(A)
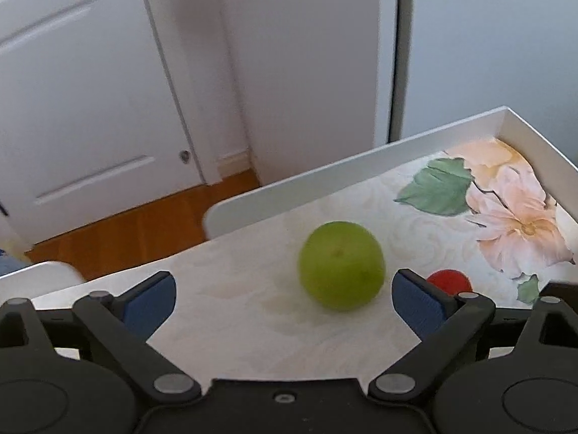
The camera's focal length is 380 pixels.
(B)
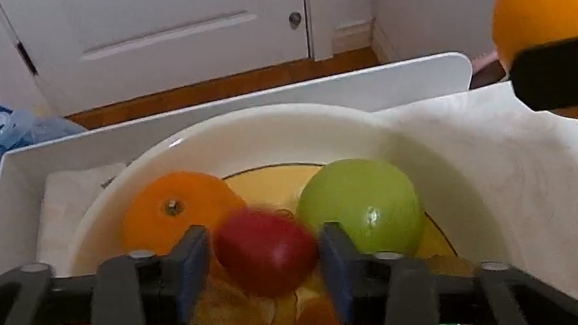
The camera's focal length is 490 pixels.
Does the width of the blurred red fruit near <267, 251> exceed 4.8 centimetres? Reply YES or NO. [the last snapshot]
NO.
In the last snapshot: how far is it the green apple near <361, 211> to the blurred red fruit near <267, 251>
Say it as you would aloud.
Six centimetres.
